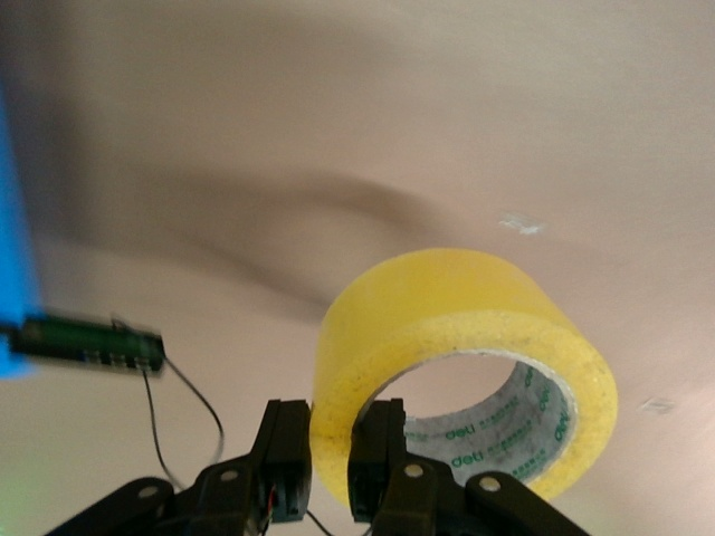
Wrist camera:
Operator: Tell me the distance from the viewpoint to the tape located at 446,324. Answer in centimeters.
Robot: 14.0 cm
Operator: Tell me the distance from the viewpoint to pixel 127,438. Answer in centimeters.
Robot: 38.7 cm
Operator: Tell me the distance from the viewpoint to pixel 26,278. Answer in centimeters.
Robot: 26.3 cm
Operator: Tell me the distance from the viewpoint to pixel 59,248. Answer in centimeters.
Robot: 28.2 cm
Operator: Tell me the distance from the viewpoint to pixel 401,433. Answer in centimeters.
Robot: 14.9 cm
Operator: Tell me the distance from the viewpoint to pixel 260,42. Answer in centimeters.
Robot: 22.5 cm
